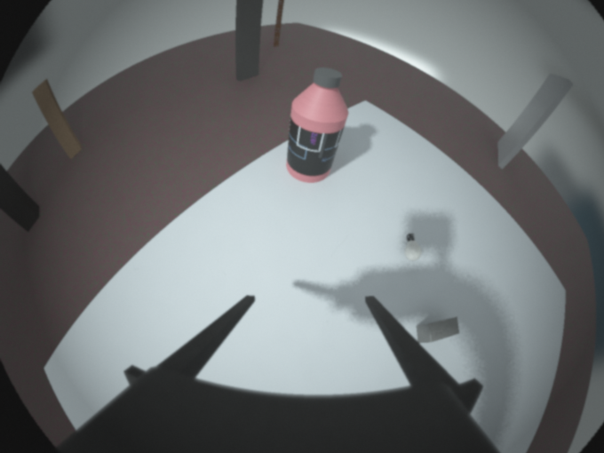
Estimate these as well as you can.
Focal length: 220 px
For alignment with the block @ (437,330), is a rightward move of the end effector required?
Yes
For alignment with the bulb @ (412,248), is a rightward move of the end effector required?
Yes
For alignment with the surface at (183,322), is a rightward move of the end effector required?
No
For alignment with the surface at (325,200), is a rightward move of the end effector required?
Yes
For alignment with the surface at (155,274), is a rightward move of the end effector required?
No
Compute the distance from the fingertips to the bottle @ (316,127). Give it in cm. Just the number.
17.7
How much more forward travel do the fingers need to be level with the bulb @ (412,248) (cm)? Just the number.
10.1
